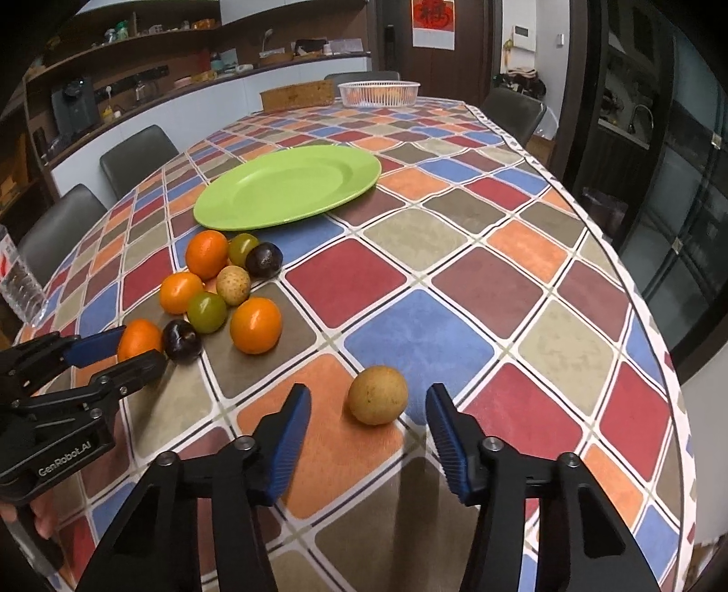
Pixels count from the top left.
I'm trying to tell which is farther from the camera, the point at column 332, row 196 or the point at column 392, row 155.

The point at column 392, row 155

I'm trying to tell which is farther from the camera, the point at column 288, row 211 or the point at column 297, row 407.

The point at column 288, row 211

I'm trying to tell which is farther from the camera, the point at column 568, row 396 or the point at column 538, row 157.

The point at column 538, row 157

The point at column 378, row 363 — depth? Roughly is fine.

153mm

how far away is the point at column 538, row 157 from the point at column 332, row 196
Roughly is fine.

1889mm

